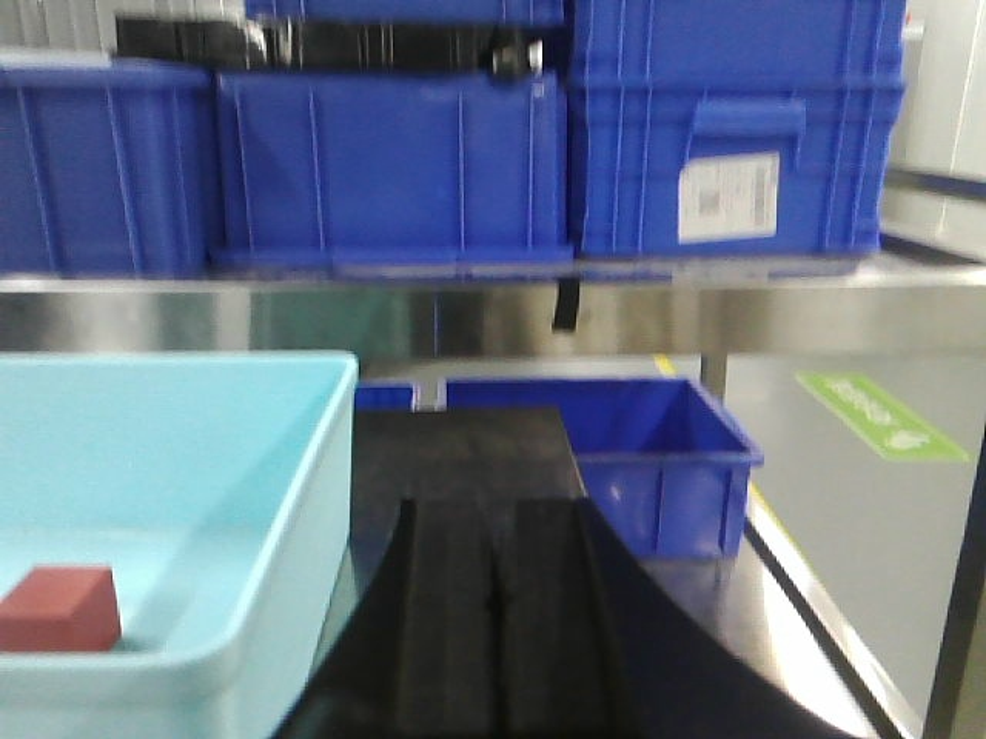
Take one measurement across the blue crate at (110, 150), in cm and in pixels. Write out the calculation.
Actual size ≈ 16.5 cm
Edge pixels: (110, 63), (110, 273)
Size in pixels = 273 - 63 = 210 px
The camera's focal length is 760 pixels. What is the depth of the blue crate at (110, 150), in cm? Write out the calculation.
Distance from the camera = focal length * actual size / size in pixels = 760 * 16.5 / 210 = 59.7 cm
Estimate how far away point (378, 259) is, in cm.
74.0
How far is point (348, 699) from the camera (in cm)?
7.4
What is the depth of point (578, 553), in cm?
10.0
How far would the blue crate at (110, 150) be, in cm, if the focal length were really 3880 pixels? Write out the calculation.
Distance from the camera = focal length * actual size / size in pixels = 3880 * 16.5 / 210 = 304.9 cm
